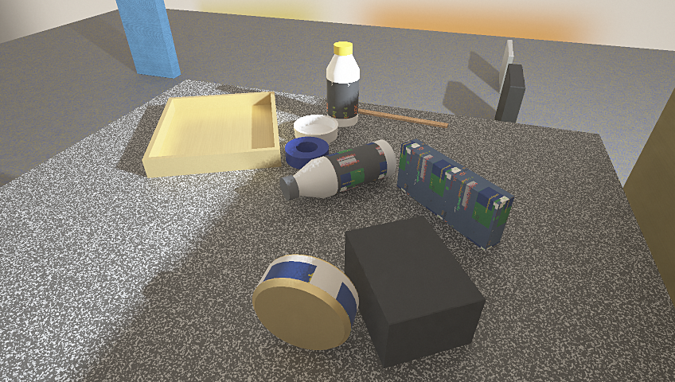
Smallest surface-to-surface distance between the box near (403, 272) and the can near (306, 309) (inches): 0.4
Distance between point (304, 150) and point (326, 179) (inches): 5.4
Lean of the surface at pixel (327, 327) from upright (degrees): 0
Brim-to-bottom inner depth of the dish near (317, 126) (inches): 0.6
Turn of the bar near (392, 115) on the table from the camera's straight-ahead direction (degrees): 68
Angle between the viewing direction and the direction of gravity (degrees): 54
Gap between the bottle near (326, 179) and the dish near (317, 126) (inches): 3.4
